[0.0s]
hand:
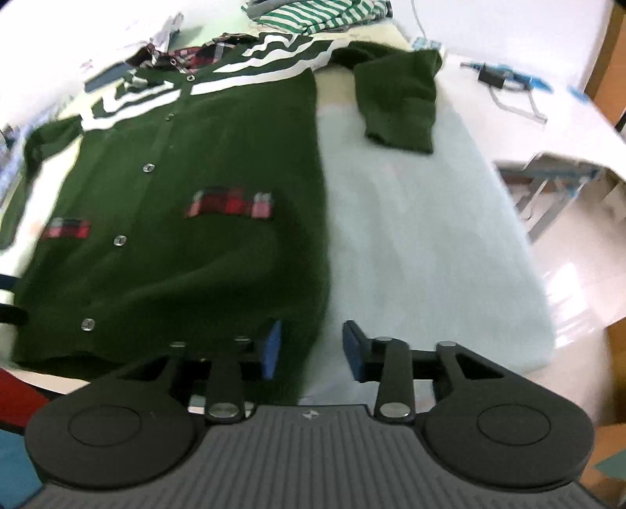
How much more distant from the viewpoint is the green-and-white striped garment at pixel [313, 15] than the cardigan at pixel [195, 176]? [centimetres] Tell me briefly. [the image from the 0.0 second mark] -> Roughly 16.7 centimeters.
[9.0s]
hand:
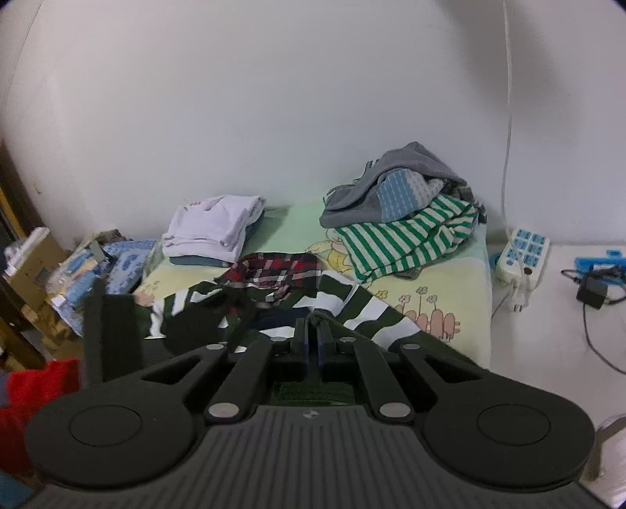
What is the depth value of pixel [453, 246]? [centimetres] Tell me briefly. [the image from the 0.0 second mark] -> It's 19.1 centimeters away.
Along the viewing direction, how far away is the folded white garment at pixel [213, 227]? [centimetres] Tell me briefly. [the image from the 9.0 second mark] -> Somewhere near 62.5 centimeters.
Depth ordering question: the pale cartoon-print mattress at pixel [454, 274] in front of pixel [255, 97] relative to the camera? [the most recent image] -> Yes.
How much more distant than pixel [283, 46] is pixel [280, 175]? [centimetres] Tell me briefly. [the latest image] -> Close to 21.9 centimeters.
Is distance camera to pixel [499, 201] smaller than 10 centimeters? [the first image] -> No.
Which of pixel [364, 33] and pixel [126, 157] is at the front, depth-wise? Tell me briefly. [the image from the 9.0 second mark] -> Pixel [364, 33] is closer to the camera.
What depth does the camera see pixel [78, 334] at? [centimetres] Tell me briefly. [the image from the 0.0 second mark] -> The depth is 16.5 centimeters.
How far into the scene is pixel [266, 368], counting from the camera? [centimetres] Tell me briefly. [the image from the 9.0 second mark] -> The depth is 7.7 centimeters.
